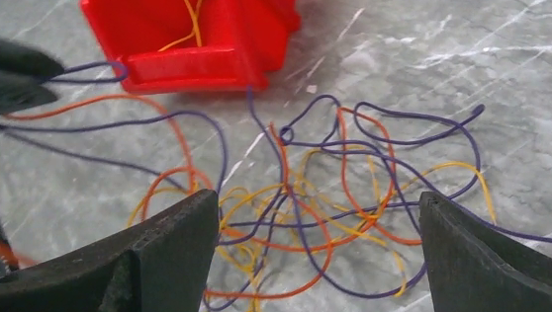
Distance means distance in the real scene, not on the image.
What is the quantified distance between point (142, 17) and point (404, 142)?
0.679 ft

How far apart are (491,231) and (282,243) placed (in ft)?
0.533

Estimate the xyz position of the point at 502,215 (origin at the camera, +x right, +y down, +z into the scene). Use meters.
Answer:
(0.107, 0.028, 0.191)

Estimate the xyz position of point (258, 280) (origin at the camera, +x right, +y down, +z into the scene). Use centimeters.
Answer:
(-0.9, 7.2, 25.1)

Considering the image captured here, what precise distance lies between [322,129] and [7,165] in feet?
1.061

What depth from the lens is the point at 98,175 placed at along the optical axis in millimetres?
356

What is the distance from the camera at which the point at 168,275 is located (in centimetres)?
11.0

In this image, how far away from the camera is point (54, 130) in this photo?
406 millimetres

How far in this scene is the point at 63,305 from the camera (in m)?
0.070

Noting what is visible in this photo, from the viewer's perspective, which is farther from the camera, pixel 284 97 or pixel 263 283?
pixel 284 97

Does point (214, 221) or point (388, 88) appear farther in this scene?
point (388, 88)

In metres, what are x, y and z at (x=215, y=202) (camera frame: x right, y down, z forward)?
(-0.020, 0.016, 0.150)

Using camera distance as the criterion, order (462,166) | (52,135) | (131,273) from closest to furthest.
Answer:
(131,273)
(462,166)
(52,135)

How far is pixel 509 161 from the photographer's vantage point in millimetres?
195

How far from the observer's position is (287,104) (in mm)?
277

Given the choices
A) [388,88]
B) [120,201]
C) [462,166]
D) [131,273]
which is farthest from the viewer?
[120,201]

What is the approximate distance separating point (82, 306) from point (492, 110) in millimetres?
199

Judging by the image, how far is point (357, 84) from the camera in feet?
0.832

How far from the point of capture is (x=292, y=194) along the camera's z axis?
0.256m

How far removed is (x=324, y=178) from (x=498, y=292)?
17.5 centimetres

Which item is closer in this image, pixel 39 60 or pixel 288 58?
pixel 39 60

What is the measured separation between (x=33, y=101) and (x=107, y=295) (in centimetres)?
9.7

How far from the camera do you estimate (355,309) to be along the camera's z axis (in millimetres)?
216
